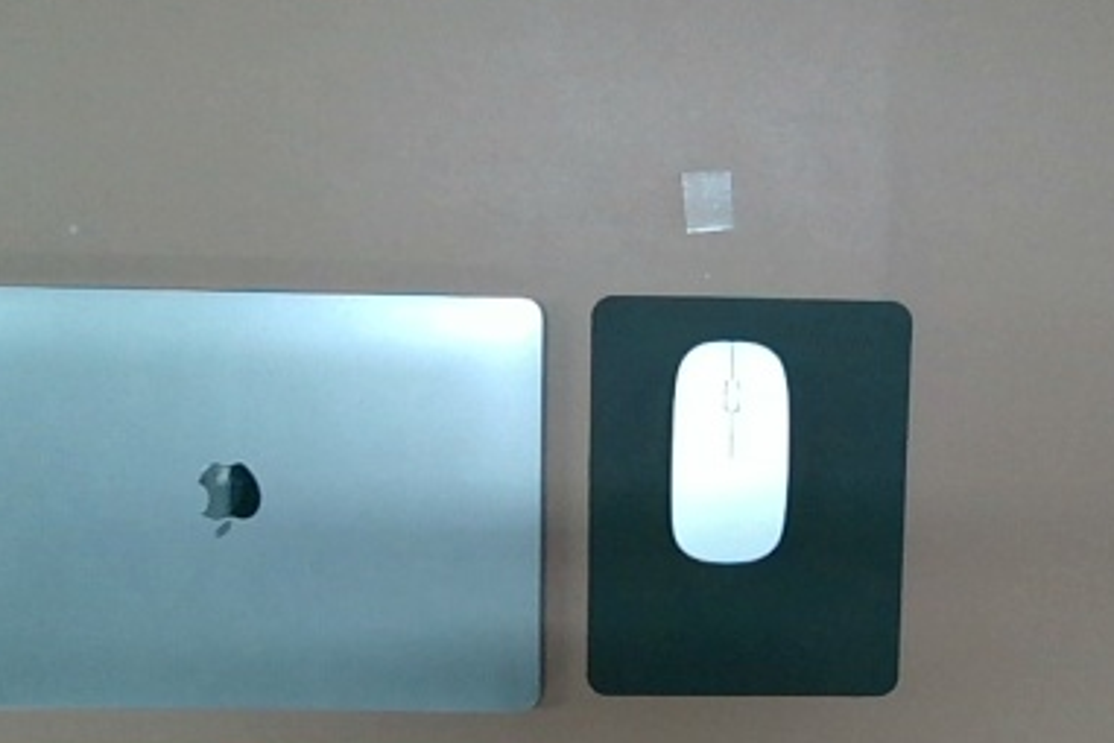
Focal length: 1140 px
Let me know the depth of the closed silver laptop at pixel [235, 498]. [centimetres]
It's 56.1 centimetres away.
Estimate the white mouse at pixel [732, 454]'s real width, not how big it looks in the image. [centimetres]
Maybe 6.0 centimetres.
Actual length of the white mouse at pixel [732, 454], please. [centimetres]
Maybe 11.3 centimetres.
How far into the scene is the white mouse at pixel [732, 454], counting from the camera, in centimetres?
Somewhere near 58.3 centimetres.
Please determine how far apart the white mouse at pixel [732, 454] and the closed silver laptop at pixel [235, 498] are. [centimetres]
Looks like 24.9 centimetres.
